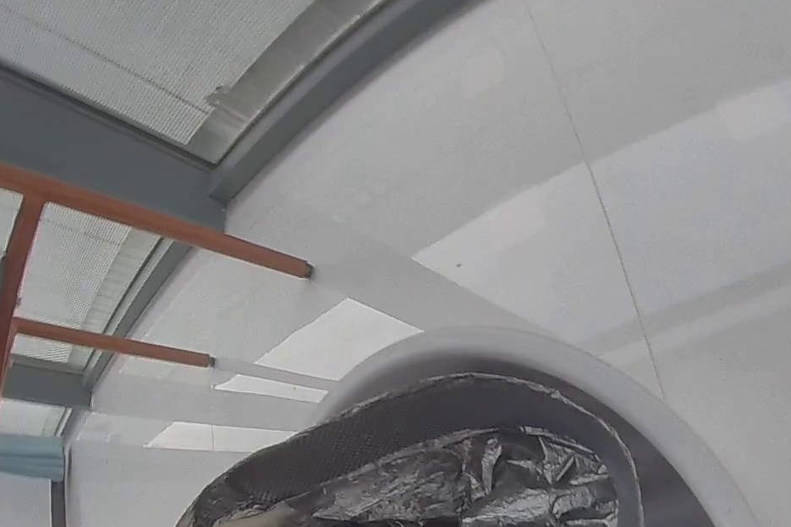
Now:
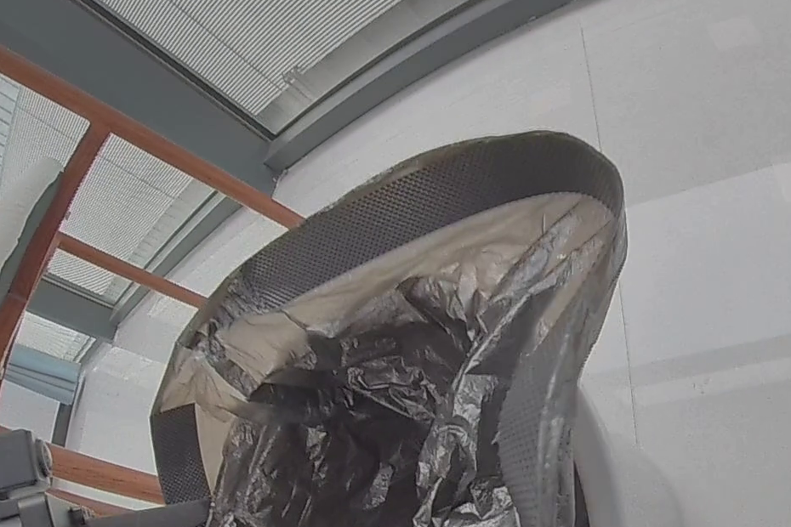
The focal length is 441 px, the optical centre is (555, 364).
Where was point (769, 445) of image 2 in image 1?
out of view
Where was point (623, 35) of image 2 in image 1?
[570, 1]
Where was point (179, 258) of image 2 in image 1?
[141, 308]
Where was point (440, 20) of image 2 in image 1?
[368, 14]
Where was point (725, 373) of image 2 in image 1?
[750, 342]
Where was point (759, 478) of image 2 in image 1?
out of view
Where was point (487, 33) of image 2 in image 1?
[421, 20]
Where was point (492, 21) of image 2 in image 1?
[425, 7]
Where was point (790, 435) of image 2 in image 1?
out of view
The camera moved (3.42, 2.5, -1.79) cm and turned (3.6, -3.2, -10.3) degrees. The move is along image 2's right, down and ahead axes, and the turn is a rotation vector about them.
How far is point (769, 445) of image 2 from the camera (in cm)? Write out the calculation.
Same point in image 1: out of view, so can't triangulate
Depth ≈ 30.1 cm
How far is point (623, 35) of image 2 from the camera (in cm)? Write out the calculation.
Same point in image 1: (570, 1)
Lens distortion: too large to triangulate
Depth ≈ 51.4 cm
